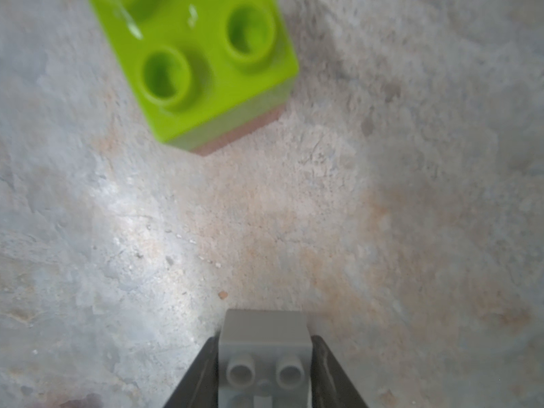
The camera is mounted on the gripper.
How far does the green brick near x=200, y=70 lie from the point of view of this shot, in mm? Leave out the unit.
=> 47
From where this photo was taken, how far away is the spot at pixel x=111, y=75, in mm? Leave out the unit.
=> 82
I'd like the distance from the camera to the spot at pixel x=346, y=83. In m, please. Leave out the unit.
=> 0.088
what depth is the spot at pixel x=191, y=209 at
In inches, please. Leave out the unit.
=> 3.5
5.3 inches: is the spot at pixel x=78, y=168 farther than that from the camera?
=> No
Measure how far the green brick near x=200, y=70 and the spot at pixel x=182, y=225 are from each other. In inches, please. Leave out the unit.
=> 2.3
